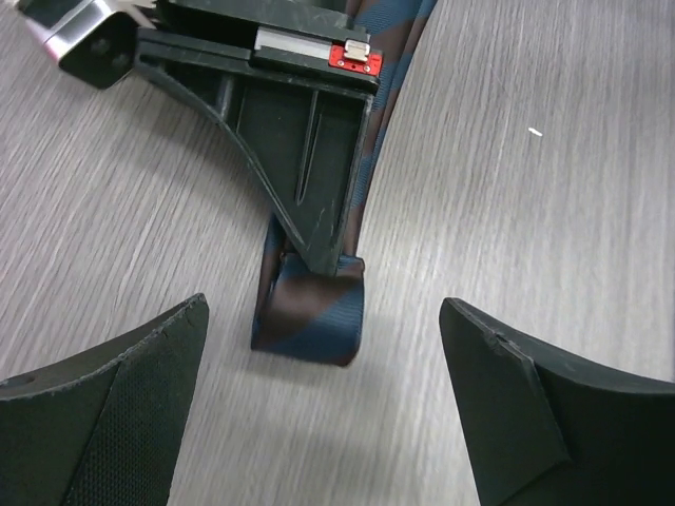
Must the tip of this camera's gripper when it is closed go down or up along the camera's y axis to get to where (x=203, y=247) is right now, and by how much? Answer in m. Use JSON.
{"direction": "up", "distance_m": 0.022}

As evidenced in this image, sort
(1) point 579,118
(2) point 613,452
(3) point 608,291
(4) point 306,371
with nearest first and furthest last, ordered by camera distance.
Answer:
(2) point 613,452 < (4) point 306,371 < (3) point 608,291 < (1) point 579,118

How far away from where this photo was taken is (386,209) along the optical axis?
0.221 meters

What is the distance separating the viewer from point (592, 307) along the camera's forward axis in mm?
219

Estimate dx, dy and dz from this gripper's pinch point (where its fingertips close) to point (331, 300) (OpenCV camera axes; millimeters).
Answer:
(1, 1, 24)

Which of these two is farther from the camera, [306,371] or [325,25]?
[306,371]

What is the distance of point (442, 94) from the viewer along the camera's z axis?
247 millimetres

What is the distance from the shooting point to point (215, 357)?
0.189 metres

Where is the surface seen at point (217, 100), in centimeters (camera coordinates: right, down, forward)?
(-4.9, -6.3, 16.7)

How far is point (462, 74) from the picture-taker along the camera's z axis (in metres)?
0.253

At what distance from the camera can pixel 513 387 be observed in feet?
0.311

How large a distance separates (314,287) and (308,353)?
2.9cm

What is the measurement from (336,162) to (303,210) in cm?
2.4

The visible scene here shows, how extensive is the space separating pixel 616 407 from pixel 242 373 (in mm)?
157

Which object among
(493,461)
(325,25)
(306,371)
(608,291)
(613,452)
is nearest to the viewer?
(613,452)

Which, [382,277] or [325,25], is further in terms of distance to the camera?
[382,277]

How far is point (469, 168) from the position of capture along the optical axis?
235 millimetres

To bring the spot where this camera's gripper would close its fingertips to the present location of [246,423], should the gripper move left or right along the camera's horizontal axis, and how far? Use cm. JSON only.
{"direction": "left", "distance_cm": 3.8}

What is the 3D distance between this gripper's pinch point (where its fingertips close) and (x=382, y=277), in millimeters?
66

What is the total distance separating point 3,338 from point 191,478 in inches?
4.05

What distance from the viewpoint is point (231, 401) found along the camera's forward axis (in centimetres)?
18.5

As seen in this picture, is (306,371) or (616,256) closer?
(306,371)

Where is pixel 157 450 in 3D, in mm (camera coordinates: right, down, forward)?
(-46, 49, 103)

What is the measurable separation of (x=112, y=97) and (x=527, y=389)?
23.8cm

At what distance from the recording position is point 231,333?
0.634 feet

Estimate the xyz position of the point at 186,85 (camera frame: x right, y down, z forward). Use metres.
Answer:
(-0.062, -0.069, 0.168)

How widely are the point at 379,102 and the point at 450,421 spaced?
0.559 ft
